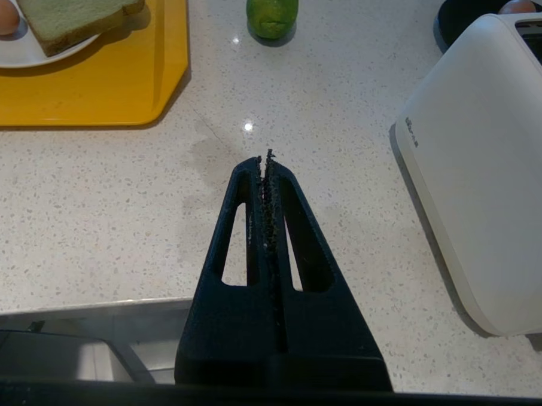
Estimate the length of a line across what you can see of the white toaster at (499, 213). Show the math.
True size ≈ 23.8 cm
Opposite edges: (499, 15), (499, 334)
Apparent size = 334 - 15 = 319 px
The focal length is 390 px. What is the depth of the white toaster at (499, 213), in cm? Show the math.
Distance from the camera = focal length * true size / apparent size = 390 * 23.8 / 319 = 29.1 cm
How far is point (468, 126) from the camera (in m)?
0.30
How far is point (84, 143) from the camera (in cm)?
37.7
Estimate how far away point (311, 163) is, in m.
0.38
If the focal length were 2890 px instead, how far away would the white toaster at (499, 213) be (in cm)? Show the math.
Distance from the camera = focal length * true size / apparent size = 2890 * 23.8 / 319 = 215.6 cm
